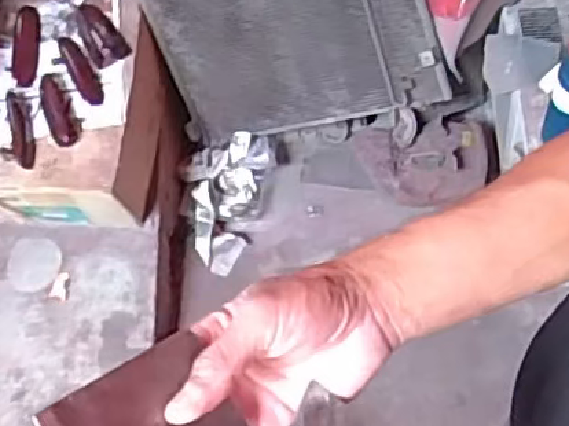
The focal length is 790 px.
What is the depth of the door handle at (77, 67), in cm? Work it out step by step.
Endpoints: (63, 37), (99, 105)
Physical size ≈ 14.6 cm
Apparent size = sqrt((99 - 63)^2 + (105 - 37)^2) = 77 px
Depth = focal length * physical size / apparent size = 790 * 14.6 / 77 = 149.8 cm
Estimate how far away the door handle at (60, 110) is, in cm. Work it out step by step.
Endpoints: (45, 74), (71, 146)
Physical size ≈ 14.1 cm
Apparent size = sqrt((71 - 45)^2 + (146 - 74)^2) = 77 px
Depth = focal length * physical size / apparent size = 790 * 14.1 / 77 = 144.7 cm
